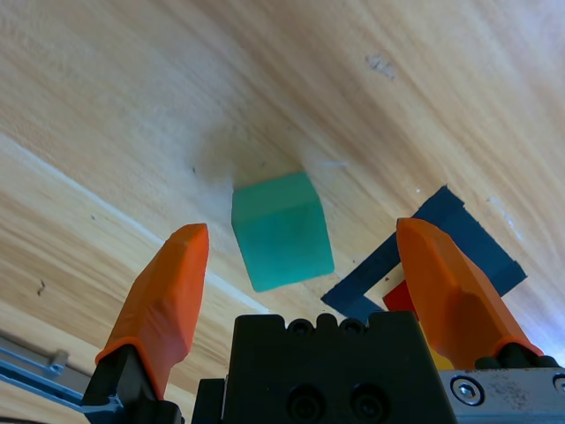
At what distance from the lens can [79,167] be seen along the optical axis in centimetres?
17.4

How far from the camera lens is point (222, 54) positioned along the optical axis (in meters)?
0.160

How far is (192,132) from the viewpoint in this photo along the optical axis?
0.568 ft

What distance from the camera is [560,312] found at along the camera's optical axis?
25.5 centimetres

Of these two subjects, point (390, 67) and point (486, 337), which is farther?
point (390, 67)

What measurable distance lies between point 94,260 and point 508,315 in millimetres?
197

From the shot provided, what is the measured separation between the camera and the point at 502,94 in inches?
7.16

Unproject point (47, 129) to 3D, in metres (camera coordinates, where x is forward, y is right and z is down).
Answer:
(0.165, -0.112, -0.041)

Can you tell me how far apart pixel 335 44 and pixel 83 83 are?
0.119 metres

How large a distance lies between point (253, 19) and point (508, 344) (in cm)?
15.5

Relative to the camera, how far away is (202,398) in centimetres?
7.4

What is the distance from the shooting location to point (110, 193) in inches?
7.15

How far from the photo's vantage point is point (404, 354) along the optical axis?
0.071m

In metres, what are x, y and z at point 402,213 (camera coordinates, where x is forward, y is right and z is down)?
(0.205, 0.071, -0.001)

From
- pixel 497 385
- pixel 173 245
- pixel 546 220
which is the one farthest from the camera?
pixel 546 220

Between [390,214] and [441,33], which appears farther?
[390,214]

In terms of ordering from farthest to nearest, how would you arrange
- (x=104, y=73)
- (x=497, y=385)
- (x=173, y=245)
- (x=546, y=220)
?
(x=546, y=220), (x=104, y=73), (x=173, y=245), (x=497, y=385)

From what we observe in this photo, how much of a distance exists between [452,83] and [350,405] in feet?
0.560

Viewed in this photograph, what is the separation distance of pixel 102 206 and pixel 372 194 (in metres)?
0.148

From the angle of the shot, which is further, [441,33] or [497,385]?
[441,33]

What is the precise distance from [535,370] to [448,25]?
157 millimetres

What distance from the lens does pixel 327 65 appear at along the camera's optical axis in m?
0.167

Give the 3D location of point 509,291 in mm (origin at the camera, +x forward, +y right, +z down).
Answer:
(241, 160, 54)
